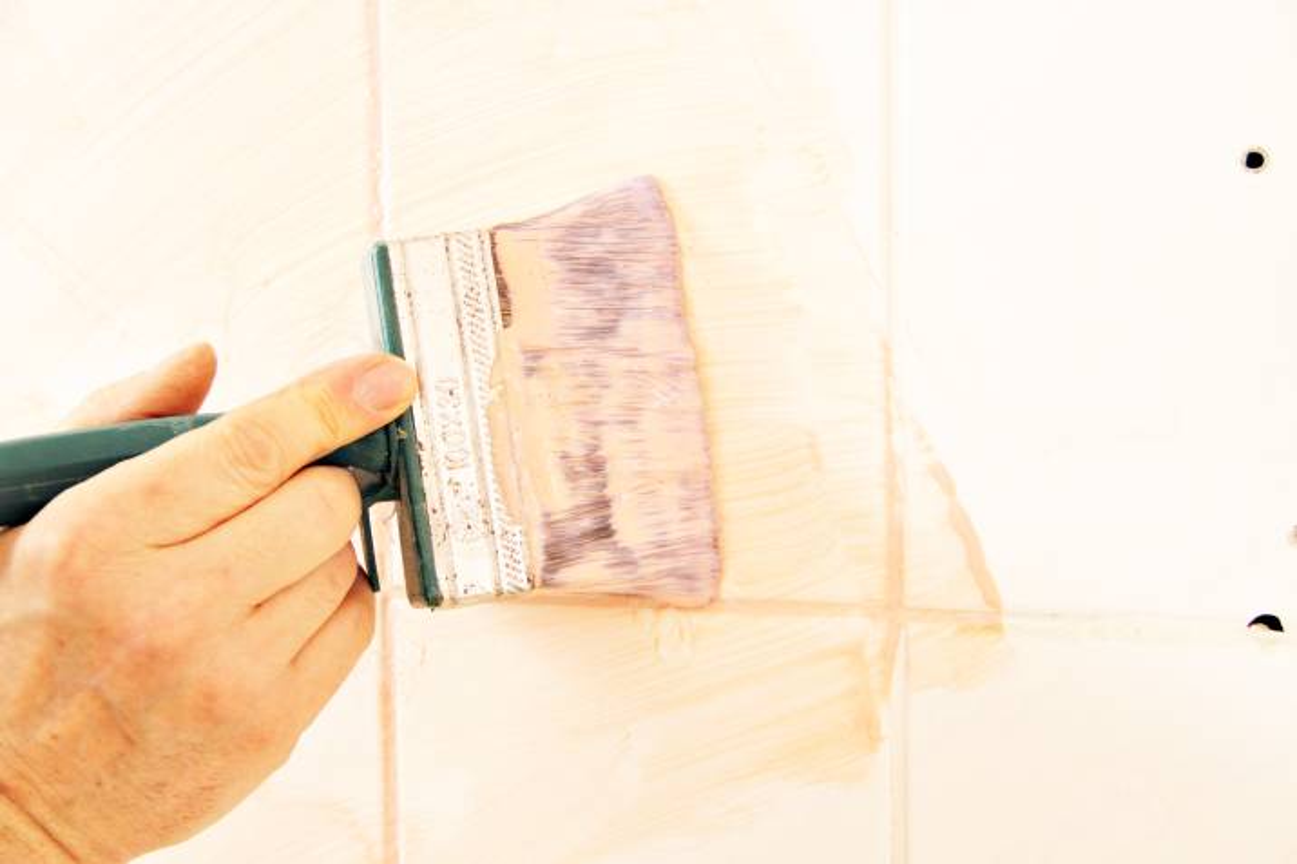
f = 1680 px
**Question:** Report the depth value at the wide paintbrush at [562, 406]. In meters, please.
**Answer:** about 0.465 m

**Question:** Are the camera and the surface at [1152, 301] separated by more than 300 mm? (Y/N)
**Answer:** Y

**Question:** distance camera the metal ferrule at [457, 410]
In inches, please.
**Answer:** about 17.7 in

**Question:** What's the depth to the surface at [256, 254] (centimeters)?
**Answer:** about 53.1 cm

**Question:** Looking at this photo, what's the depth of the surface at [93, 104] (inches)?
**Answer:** about 21.4 in

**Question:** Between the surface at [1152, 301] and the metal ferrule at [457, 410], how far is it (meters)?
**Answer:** about 0.191 m

